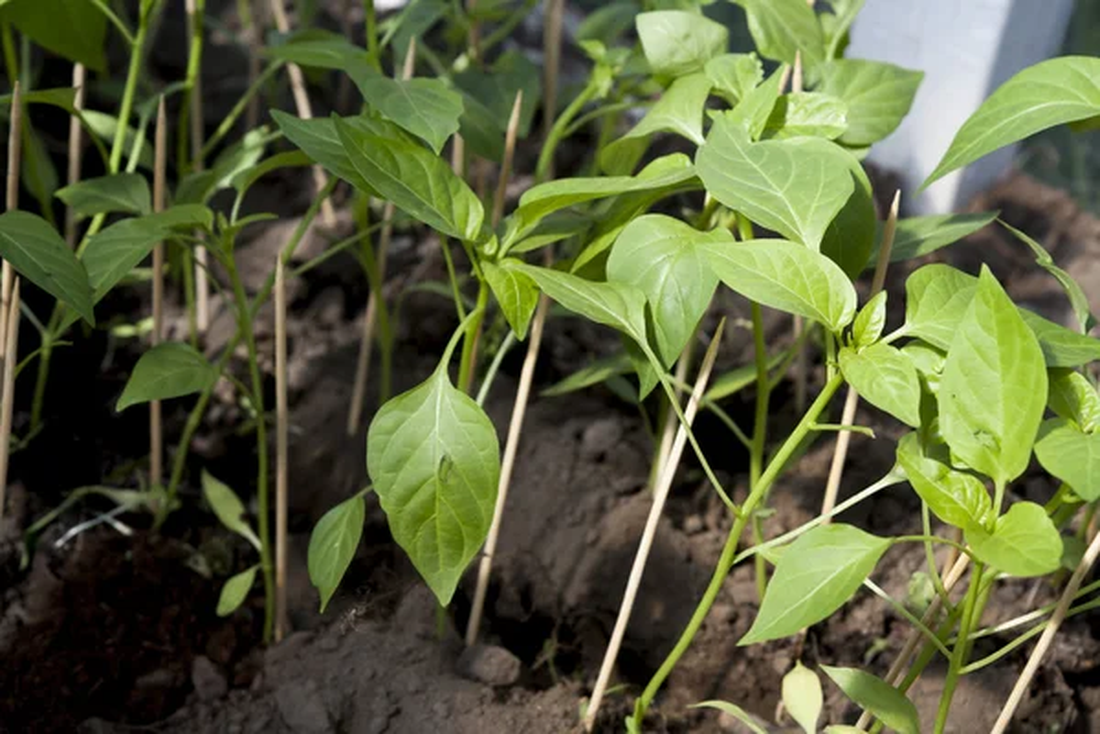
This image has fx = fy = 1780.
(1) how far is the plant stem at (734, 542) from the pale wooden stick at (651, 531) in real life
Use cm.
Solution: Approx. 4 cm
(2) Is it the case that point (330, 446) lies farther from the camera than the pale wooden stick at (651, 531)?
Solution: Yes
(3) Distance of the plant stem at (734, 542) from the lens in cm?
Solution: Approx. 59 cm
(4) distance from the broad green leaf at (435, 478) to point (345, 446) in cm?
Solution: Approx. 22 cm
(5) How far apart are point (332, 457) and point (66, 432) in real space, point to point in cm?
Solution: Approx. 12 cm
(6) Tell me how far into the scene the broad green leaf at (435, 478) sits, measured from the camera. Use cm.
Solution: Approx. 58 cm
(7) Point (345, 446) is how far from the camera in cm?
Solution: Approx. 80 cm
